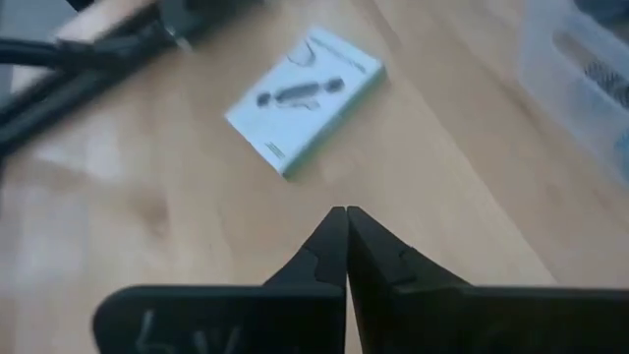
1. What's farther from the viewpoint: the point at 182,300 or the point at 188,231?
The point at 188,231.
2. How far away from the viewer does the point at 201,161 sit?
Approx. 300 millimetres.
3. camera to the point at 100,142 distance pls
Approx. 366 millimetres.
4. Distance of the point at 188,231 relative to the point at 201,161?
Approx. 66 millimetres.
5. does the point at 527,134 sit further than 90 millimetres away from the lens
Yes.
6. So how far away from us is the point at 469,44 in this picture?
Approx. 247 millimetres.
